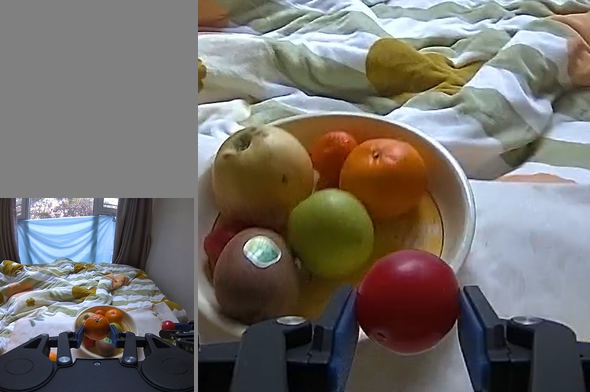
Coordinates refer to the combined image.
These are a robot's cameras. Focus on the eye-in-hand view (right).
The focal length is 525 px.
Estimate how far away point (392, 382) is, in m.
0.278
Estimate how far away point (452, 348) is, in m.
0.292
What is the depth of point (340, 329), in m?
0.109
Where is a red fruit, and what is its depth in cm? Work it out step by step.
Pixel: (408, 301)
Endpoints: (370, 339), (447, 263)
Apparent size = √((447 - 370)² + (339 - 263)²) = 108 px
Physical size ≈ 2.8 cm
Distance = focal length · physical size / apparent size = 525 · 2.8 / 108 = 13.6 cm
